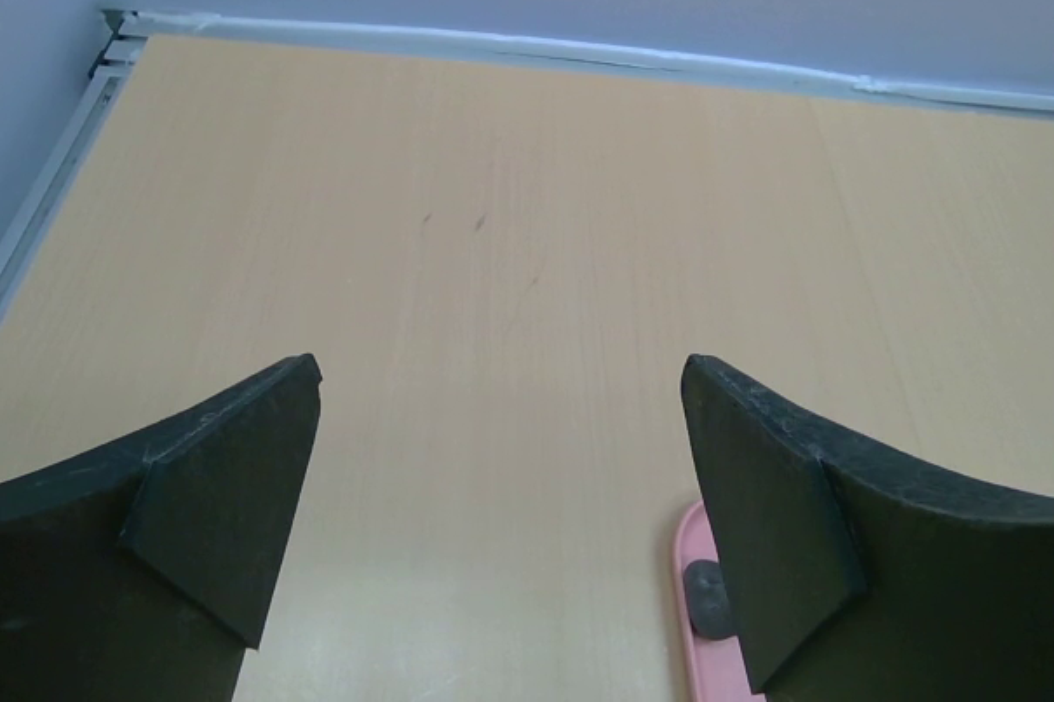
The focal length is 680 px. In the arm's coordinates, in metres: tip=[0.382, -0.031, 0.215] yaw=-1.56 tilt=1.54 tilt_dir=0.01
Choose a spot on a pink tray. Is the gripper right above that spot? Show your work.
Pink tray: pixel (715, 662)
Spot straight below the gripper: (472, 593)
Error right in the image ≈ 0.108 m
Error up in the image ≈ -0.027 m
Image right, in the arm's axes = (cos(yaw), sin(yaw)) = (cos(-1.56), sin(-1.56)) = (0.011, -1.000)
Image up, in the arm's axes = (-sin(yaw), cos(yaw)) = (1.000, 0.011)
Move = error right × image right + error up × image up = 0.108 × (0.011, -1.000) + (-0.027) × (1.000, 0.011) = (-0.026, -0.108) m
Goal = tip + move = (0.382, -0.031) + (-0.026, -0.108) = (0.356, -0.139) m
Distance to move = √((-0.026)² + (-0.108)²) = 0.111 m
Lined up (within 0.02 m)? 0.111 ≥ 0.02, so no
